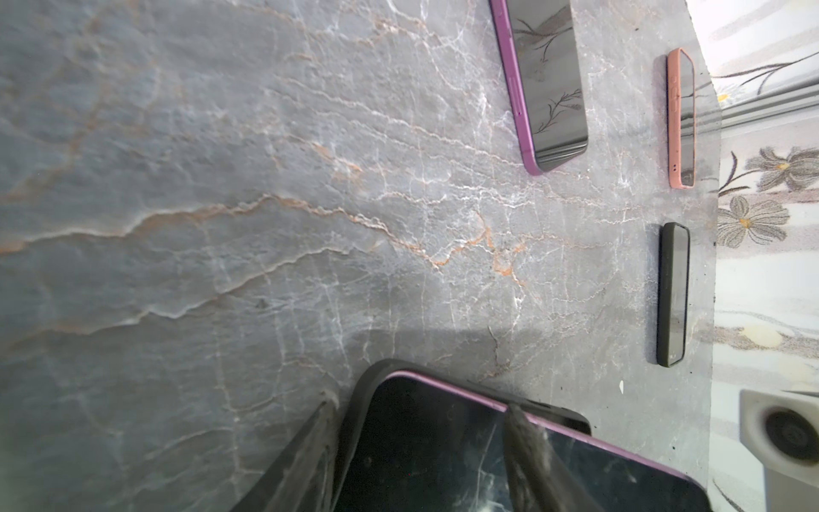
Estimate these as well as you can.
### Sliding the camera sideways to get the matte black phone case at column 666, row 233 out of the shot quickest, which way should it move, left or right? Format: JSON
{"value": "left"}

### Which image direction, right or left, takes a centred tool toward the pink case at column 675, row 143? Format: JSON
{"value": "right"}

